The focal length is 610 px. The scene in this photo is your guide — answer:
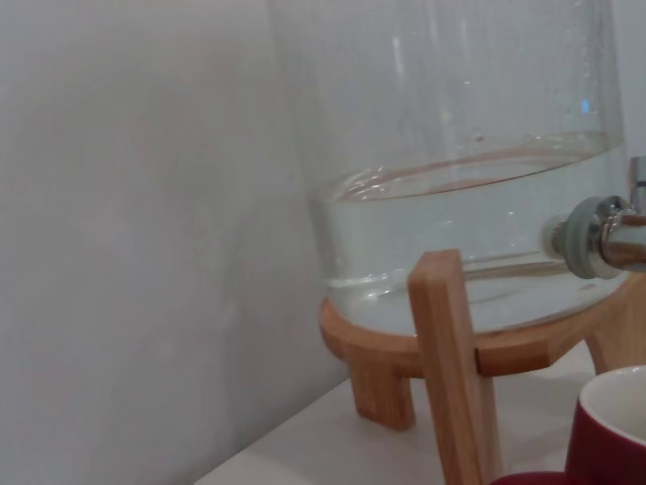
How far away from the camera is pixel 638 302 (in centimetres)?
32.5

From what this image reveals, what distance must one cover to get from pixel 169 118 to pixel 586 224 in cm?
24.1

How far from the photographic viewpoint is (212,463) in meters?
0.41

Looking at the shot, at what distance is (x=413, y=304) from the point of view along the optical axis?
213 mm

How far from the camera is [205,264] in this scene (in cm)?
39.3

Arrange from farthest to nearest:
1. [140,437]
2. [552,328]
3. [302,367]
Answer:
1. [302,367]
2. [140,437]
3. [552,328]

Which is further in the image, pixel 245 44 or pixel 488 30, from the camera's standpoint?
pixel 245 44

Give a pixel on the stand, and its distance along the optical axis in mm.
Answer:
(454,375), 218 mm

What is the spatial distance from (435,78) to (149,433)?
26.3cm

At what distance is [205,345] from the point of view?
397 millimetres

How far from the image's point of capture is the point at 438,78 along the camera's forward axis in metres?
0.26

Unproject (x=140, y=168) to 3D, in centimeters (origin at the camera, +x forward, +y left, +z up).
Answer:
(35.7, 10.1, 4.4)

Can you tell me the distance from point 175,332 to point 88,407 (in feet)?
0.21

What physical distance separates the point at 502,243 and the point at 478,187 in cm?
2.5

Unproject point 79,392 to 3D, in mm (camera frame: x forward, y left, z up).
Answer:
(341, 130, -81)

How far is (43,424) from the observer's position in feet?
1.08

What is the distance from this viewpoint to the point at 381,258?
0.880 ft

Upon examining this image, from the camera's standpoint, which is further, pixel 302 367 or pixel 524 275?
pixel 302 367
